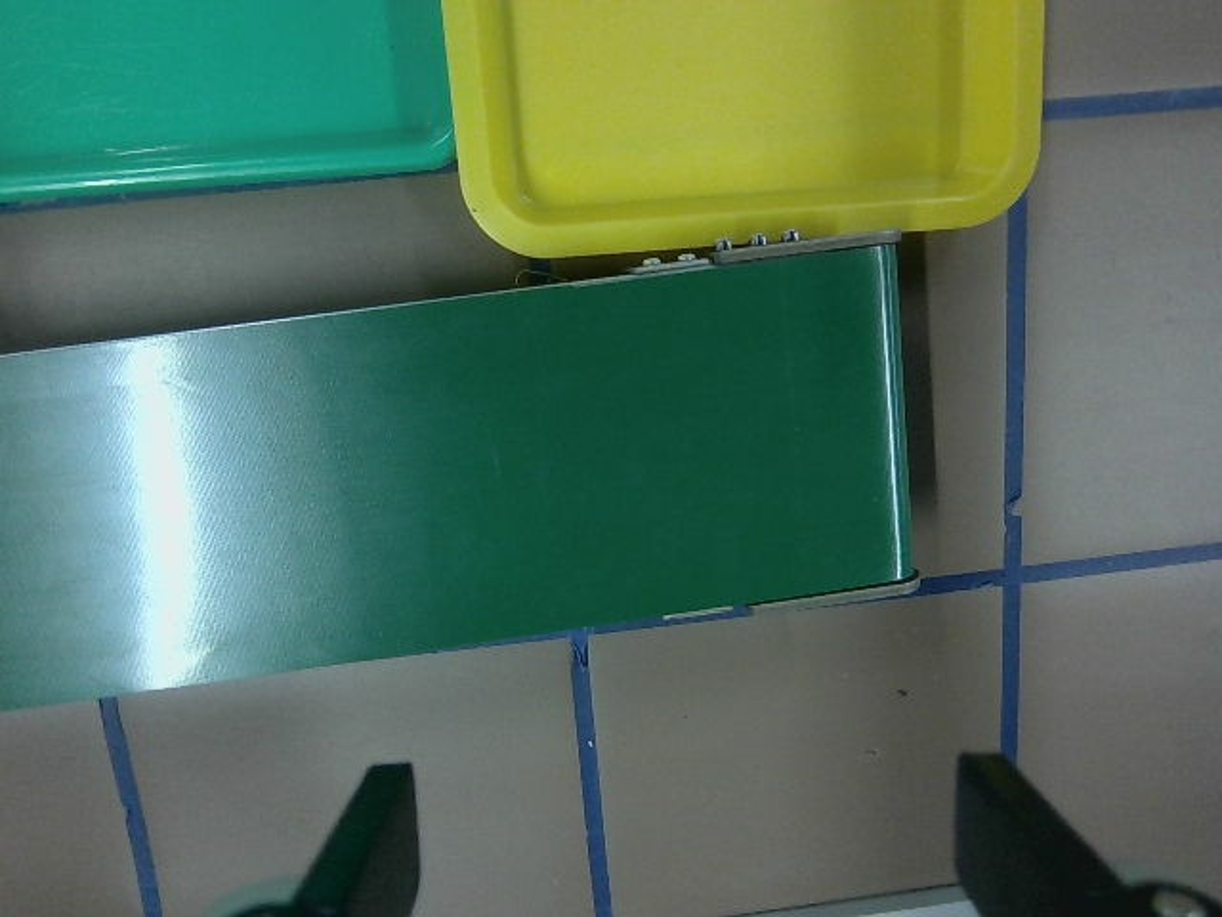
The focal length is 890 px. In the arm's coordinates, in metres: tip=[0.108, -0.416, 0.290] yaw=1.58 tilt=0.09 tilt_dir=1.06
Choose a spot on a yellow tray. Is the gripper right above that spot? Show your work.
Yellow tray: at (625, 125)
Spot straight below the gripper: (604, 511)
Offset right in the picture ~ 0.018 m
Offset up in the picture ~ 0.174 m
Picture right, in the arm's axes = (cos(yaw), sin(yaw)) = (cos(1.58), sin(1.58)) = (-0.009, 1.000)
Picture up, in the arm's axes = (-sin(yaw), cos(yaw)) = (-1.000, -0.009)
Move = offset right * picture right + offset up * picture up = 0.018 * (-0.009, 1.000) + 0.174 * (-1.000, -0.009) = (-0.174, 0.016) m
New position = tip + move = (0.108, -0.416) + (-0.174, 0.016) = (-0.066, -0.400) m
Distance to move = sqrt((-0.174)**2 + 0.016**2) = 0.175 m
Lined up (within 0.02 m)? 0.175 >= 0.02, so no
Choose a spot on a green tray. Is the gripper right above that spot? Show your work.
Green tray: at (451, 472)
Spot straight below the gripper: (604, 511)
Offset right in the picture ~ -0.065 m
Offset up in the picture ~ 0.020 m
Picture right, in the arm's axes = (cos(yaw), sin(yaw)) = (cos(1.58), sin(1.58)) = (-0.009, 1.000)
Picture up, in the arm's axes = (-sin(yaw), cos(yaw)) = (-1.000, -0.009)
Move = offset right * picture right + offset up * picture up = -0.065 * (-0.009, 1.000) + 0.020 * (-1.000, -0.009) = (-0.019, -0.065) m
New position = tip + move = (0.108, -0.416) + (-0.019, -0.065) = (0.089, -0.481) m
Distance to move = sqrt((-0.019)**2 + (-0.065)**2) = 0.068 m
Lined up (within 0.02 m)? 0.068 >= 0.02, so no
